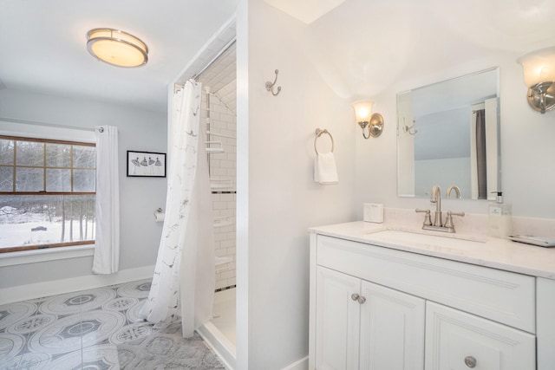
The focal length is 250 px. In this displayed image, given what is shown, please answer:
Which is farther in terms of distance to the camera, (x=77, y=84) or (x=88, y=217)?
(x=88, y=217)

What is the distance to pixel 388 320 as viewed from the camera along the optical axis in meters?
1.18

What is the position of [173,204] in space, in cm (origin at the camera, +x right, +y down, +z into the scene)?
(-91, 17, 221)

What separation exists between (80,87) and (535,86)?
12.6 feet

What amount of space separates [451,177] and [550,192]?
427mm

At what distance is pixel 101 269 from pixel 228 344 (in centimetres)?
227

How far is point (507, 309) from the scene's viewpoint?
854 millimetres

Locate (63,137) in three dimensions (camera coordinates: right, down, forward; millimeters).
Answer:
(-2628, -586, 3088)

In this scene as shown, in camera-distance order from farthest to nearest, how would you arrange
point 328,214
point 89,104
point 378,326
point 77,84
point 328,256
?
1. point 89,104
2. point 77,84
3. point 328,214
4. point 328,256
5. point 378,326

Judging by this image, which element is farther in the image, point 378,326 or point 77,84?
point 77,84

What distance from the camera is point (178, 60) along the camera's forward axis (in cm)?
224

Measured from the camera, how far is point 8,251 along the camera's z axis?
281cm

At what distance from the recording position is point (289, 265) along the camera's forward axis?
1.63 meters

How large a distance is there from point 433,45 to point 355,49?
47 centimetres

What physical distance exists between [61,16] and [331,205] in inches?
87.4

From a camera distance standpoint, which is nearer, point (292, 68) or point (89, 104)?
point (292, 68)

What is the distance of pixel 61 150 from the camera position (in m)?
3.17

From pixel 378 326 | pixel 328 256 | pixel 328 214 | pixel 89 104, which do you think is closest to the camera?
pixel 378 326

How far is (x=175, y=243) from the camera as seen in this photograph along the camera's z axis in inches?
86.4

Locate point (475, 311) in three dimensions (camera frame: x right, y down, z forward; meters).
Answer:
(0.73, 0.47, 0.93)

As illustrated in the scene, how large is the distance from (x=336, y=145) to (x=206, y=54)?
4.26 ft

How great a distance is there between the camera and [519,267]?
0.82 m

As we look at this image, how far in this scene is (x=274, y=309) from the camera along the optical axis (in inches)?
61.0
